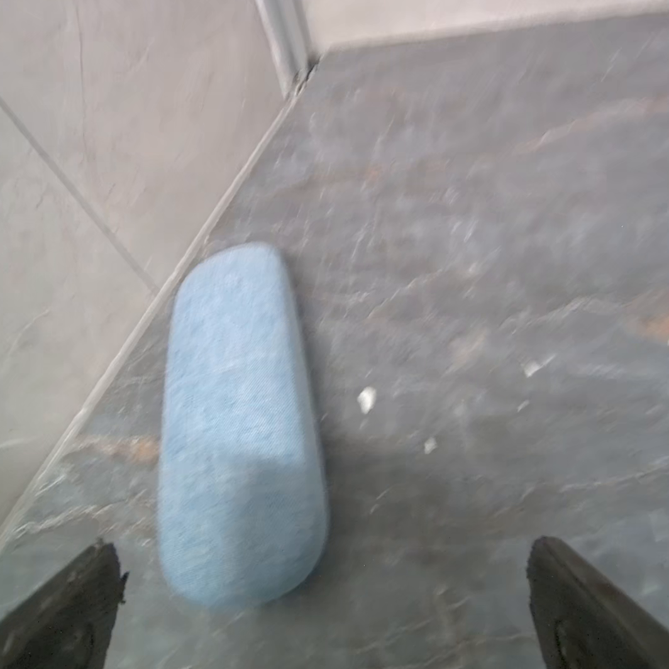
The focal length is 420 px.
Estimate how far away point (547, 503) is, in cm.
15.2
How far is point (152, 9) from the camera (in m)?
0.308
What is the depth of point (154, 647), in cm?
16.1
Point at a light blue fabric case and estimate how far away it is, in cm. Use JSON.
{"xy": [243, 519], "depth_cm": 14.8}
